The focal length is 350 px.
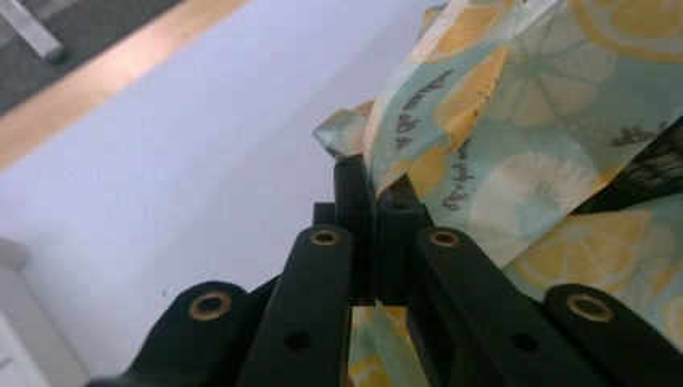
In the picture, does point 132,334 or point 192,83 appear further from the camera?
point 192,83

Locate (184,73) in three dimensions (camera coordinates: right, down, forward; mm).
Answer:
(-108, -83, 242)

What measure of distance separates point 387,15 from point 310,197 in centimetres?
16.2

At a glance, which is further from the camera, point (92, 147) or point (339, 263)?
point (92, 147)

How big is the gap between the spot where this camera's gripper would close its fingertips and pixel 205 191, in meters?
0.13

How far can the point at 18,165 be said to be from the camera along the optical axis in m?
0.21

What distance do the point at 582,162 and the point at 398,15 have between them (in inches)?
7.40

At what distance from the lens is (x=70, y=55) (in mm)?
1081

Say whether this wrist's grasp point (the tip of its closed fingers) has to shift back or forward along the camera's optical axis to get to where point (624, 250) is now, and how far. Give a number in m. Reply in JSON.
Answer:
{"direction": "forward", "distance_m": 0.028}

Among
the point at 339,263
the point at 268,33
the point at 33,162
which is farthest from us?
the point at 268,33

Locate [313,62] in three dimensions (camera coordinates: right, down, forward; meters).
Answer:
(-0.019, -0.093, 0.248)

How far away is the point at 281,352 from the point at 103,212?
19.9 cm

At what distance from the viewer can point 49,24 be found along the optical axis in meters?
1.13

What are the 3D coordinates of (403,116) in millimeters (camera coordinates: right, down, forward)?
(19, -22, 103)

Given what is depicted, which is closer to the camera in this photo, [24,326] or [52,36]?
[24,326]

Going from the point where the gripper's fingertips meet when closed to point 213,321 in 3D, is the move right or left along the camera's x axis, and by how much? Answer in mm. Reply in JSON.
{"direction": "left", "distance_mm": 31}

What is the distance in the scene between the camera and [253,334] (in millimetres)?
62

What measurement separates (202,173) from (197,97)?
0.06m

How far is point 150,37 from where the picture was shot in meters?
0.28

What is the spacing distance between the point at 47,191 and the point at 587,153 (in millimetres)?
280

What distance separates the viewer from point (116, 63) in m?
0.27

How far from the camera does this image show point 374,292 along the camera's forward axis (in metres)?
0.09

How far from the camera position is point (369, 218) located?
8.7cm

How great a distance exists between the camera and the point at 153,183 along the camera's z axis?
208 mm

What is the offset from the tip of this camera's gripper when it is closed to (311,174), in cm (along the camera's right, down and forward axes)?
(-2.8, -1.7, 9.9)

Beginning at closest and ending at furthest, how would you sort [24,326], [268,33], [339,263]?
[339,263] < [24,326] < [268,33]

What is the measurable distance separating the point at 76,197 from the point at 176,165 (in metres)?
0.06
